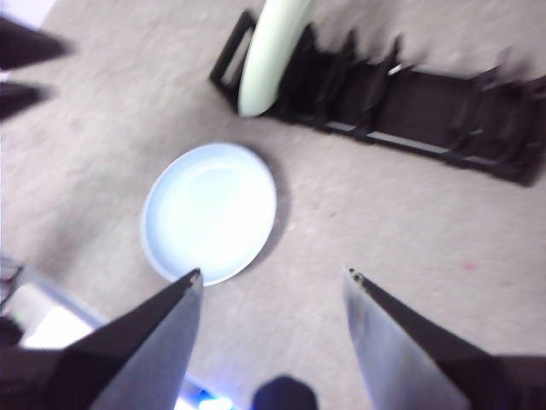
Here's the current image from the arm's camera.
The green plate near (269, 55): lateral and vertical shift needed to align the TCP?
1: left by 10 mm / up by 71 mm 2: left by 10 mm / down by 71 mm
1
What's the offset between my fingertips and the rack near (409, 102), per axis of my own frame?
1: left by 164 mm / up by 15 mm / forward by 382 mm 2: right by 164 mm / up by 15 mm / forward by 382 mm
2
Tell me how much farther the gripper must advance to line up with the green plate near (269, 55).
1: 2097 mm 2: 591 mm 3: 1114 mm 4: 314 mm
4
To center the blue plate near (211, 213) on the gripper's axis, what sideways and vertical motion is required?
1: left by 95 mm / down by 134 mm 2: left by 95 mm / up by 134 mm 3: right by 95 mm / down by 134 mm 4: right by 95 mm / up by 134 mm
1
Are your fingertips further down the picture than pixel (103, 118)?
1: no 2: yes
2
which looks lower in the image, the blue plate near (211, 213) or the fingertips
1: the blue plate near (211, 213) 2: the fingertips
2
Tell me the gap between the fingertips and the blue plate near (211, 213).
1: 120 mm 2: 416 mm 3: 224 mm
2
